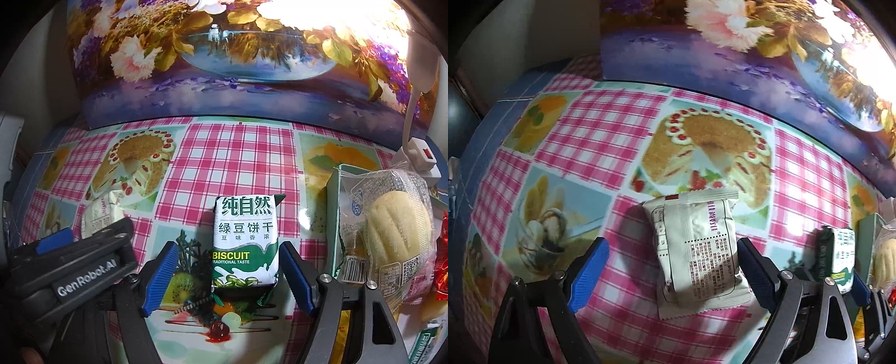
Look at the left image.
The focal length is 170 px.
Is the point at <135, 266> or the point at <268, 169> the nearer one?
Answer:
The point at <135, 266> and the point at <268, 169> differ in depth, and the closer of them is the point at <135, 266>.
Now find how far the flower-painted panel seen at <224, 70> is from the green-and-white biscuit packet seen at <247, 244>.
Answer:
The green-and-white biscuit packet seen at <247, 244> and the flower-painted panel seen at <224, 70> sit about 17.7 cm from each other.
which of the green-and-white biscuit packet seen at <247, 244> and the flower-painted panel seen at <224, 70> does the camera see from farther away
Answer:
Of the green-and-white biscuit packet seen at <247, 244> and the flower-painted panel seen at <224, 70>, the one with the larger depth is the flower-painted panel.
The green box seen at <335, 212> is less than 20 cm from camera, true?
Answer:
yes
What's the length of the vector from the green box seen at <335, 212> to the point at <315, 239>?
Answer:
The real-world distance between the green box seen at <335, 212> and the point at <315, 239> is approximately 3.0 cm.
Depth reading at the point at <306, 140>?
Answer:
The point at <306, 140> lies at roughly 16.8 cm from the camera.
Can you see whether the point at <319, 96> or the point at <315, 239> is farther from the camera?
Answer:
Out of the point at <319, 96> and the point at <315, 239>, the one further from the camera is the point at <319, 96>.
